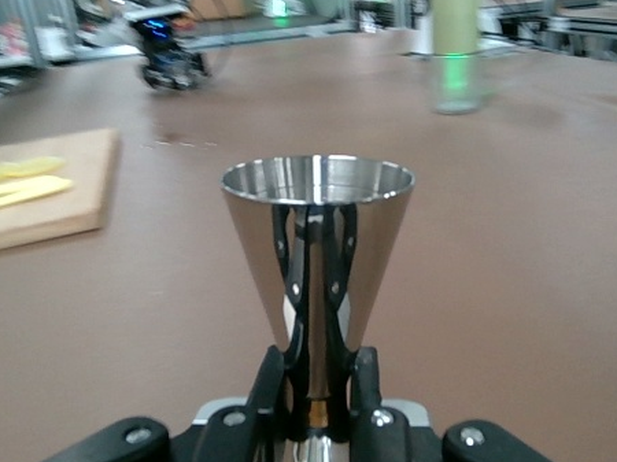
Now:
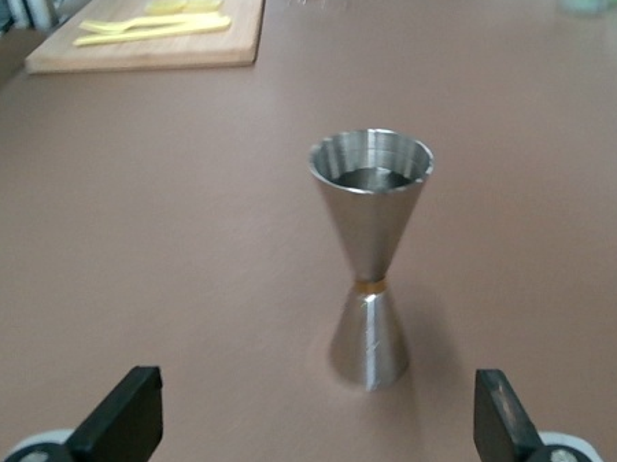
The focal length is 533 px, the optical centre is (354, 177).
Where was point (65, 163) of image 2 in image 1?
out of view
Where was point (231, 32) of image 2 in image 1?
[70, 194]
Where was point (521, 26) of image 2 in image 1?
[402, 134]
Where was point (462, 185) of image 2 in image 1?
[384, 340]
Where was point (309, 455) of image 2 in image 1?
out of view
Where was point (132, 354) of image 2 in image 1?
out of view
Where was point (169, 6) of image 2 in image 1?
out of view
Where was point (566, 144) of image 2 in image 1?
[489, 256]
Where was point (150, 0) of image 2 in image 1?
out of view
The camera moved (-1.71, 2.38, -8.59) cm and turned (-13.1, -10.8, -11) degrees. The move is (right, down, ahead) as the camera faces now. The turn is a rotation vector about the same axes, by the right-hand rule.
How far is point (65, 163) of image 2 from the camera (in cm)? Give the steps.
In image 1: out of view, so can't triangulate
Depth by eye ≈ 41.7 cm
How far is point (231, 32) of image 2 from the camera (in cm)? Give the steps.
In image 1: (70, 194)
Lens distortion: small
Corrected for the turn = (70, 194) rotated by (13.1, 10.8, 11) degrees = (195, 31)
Shift in x = 195 − 231 = -36 px
Pixels from centre = 195 − 354 = -159 px
Depth = (focal length × move right − pixels from centre × move ahead) / shift = (533 × (-1.71) − (-159) × (-8.59)) / (-36) = (-911.43 − 1365.81) / (-36) = -2277.24 / (-36) = 63.3 cm
